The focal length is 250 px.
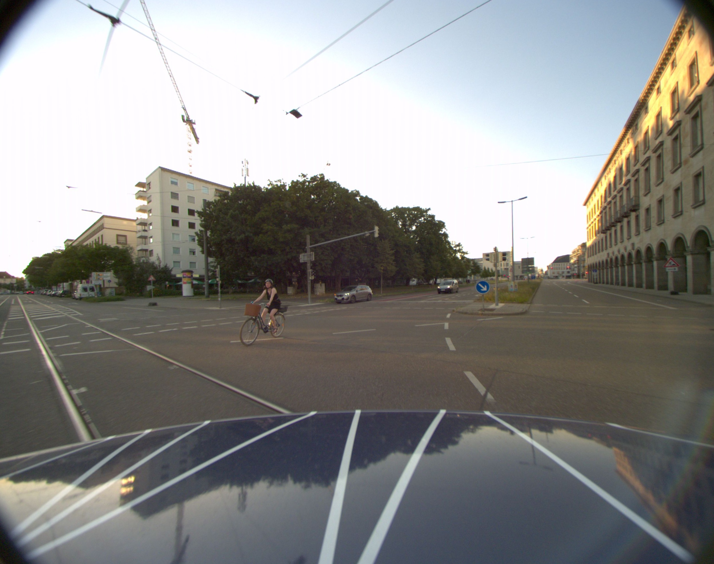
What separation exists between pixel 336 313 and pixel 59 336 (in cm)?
1128

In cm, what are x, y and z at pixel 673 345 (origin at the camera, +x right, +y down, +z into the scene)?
(785, 151, 625)

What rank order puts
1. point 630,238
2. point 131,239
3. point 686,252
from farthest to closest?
1. point 131,239
2. point 630,238
3. point 686,252

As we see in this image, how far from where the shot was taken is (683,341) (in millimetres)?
6555

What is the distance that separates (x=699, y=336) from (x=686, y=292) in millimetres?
23155

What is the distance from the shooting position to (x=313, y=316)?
45.8 ft

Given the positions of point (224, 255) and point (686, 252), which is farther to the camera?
point (224, 255)

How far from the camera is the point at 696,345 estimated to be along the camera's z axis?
6204mm

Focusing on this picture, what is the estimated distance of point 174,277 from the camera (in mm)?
47760

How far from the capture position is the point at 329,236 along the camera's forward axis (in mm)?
27800

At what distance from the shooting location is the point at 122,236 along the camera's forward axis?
61125mm

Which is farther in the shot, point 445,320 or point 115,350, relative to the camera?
point 445,320

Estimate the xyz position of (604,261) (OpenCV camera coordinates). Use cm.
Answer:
(4695, -440, 4782)

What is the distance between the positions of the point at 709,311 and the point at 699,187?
1264cm

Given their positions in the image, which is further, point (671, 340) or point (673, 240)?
point (673, 240)

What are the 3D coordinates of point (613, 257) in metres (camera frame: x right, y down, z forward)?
(41.25, -4.32, 40.52)

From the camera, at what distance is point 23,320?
14.4 metres

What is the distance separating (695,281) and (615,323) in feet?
60.6

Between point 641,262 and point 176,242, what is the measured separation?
71.9 meters

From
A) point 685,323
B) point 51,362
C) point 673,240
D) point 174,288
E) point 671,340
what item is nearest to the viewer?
point 51,362

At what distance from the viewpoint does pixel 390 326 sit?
31.5ft

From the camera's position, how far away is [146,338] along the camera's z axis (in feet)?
27.7

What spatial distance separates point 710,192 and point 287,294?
3734 centimetres
